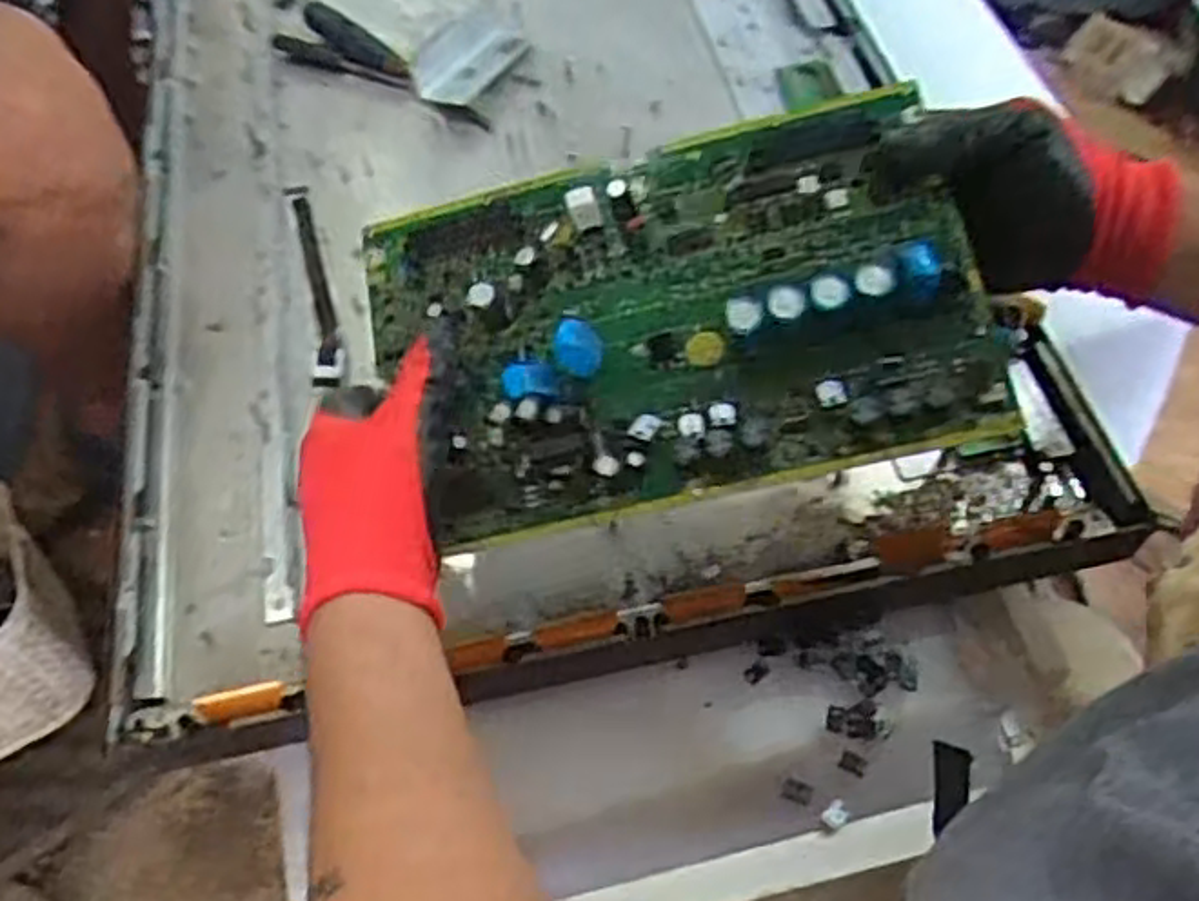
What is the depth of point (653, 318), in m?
0.491
